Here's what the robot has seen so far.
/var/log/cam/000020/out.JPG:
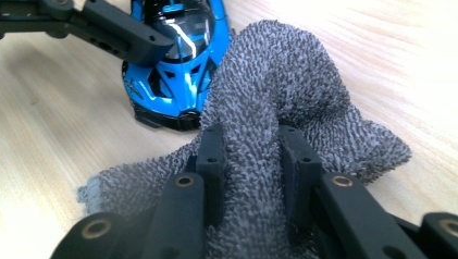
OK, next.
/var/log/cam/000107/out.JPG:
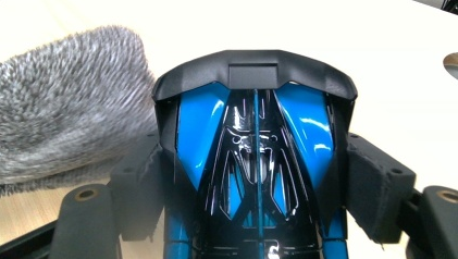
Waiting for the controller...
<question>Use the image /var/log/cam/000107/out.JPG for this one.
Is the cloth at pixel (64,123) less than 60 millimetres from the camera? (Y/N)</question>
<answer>N</answer>
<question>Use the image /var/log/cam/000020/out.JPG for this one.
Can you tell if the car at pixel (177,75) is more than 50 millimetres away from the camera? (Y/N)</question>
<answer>Y</answer>
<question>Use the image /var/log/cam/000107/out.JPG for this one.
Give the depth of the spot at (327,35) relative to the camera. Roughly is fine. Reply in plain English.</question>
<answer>The distance from the camera to the spot at (327,35) is 269 millimetres.</answer>
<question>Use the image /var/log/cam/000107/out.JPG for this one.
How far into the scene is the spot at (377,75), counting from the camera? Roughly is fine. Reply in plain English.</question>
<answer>Looking through the camera, the spot at (377,75) is about 233 millimetres away.</answer>
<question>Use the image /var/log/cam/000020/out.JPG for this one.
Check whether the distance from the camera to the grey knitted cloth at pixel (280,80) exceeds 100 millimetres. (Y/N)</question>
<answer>N</answer>
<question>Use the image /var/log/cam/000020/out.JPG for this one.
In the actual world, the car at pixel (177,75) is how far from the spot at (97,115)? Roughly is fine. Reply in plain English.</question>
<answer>Taking depth into account, the car at pixel (177,75) and the spot at (97,115) are 61 millimetres apart.</answer>
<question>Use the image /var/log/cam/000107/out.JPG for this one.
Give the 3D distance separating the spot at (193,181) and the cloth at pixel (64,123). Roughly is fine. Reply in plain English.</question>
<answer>Measured point to point, the spot at (193,181) and the cloth at pixel (64,123) are 74 millimetres apart.</answer>
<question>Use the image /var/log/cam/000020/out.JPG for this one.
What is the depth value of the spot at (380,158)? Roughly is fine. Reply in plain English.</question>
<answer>The spot at (380,158) lies at roughly 81 millimetres from the camera.</answer>
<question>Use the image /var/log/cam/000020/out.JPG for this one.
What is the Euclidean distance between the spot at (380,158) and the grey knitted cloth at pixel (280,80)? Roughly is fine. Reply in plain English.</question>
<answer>The real-world distance between the spot at (380,158) and the grey knitted cloth at pixel (280,80) is approximately 43 millimetres.</answer>
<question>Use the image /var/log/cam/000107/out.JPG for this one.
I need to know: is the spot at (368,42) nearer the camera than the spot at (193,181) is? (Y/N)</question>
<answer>N</answer>
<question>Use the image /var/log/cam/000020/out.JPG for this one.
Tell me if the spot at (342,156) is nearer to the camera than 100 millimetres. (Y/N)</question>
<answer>Y</answer>
